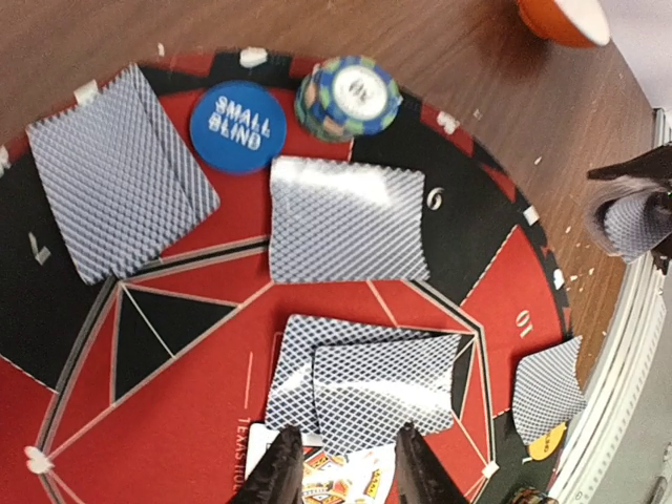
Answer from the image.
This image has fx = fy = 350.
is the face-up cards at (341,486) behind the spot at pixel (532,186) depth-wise No
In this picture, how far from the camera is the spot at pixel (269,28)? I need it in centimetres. About 17.0 centimetres
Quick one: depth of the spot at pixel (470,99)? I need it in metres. About 0.222 metres
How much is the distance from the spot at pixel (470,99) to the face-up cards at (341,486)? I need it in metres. About 0.260 metres
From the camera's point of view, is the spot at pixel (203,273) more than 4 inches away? Yes
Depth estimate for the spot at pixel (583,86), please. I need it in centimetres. About 29.0 centimetres
